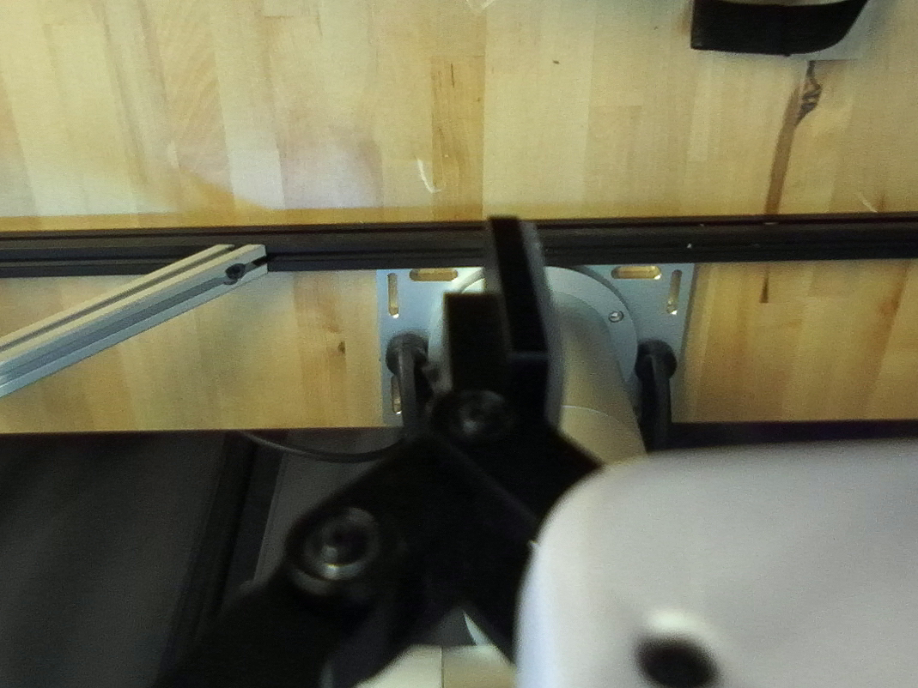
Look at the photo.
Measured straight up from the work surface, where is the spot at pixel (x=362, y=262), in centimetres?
1.9
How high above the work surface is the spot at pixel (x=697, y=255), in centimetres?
1.8
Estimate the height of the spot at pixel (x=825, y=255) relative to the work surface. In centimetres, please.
1.7
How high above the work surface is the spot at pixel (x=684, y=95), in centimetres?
0.0
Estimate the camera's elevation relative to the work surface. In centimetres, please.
46.1
